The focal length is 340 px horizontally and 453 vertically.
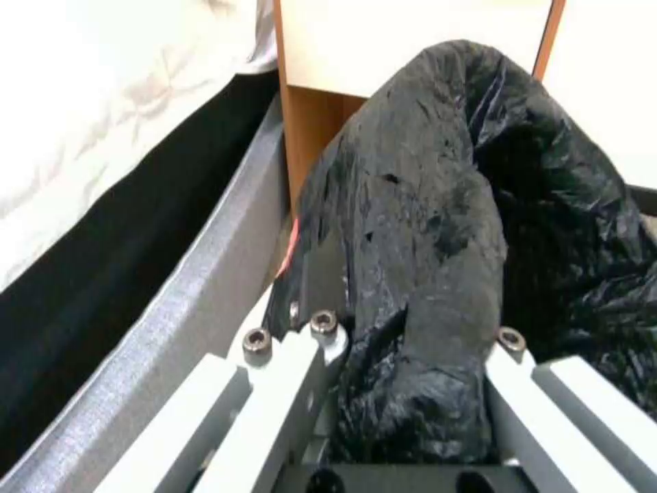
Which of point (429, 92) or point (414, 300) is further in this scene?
point (429, 92)

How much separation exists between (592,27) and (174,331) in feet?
2.77

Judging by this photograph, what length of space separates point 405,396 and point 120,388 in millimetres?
397

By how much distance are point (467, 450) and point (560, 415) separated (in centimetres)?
2.0

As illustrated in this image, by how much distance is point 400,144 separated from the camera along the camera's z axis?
116 mm

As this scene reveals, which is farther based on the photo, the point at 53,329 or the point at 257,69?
the point at 257,69

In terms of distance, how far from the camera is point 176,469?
64 millimetres

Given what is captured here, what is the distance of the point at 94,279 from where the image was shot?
0.36m

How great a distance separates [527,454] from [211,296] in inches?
18.43

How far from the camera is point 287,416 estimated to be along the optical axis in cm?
7.1

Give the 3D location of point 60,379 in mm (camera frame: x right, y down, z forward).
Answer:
(-279, 104, 342)

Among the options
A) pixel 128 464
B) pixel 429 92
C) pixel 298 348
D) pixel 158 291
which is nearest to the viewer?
pixel 128 464

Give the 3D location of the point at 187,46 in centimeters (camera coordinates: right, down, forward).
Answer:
(-16.0, -17.0, 37.4)

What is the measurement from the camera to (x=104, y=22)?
28.0 cm

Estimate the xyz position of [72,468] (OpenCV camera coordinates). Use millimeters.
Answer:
(-254, 165, 326)

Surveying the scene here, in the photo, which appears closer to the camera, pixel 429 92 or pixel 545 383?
pixel 545 383

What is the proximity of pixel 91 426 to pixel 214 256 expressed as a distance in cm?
21.2

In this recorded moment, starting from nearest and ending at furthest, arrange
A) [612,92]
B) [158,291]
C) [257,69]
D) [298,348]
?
[298,348] → [158,291] → [257,69] → [612,92]

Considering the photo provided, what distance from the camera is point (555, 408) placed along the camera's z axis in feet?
0.23

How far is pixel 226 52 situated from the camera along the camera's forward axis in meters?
0.41

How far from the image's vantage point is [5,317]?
0.939ft

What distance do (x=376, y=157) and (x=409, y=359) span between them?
54 millimetres

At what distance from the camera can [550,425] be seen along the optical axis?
6.8cm
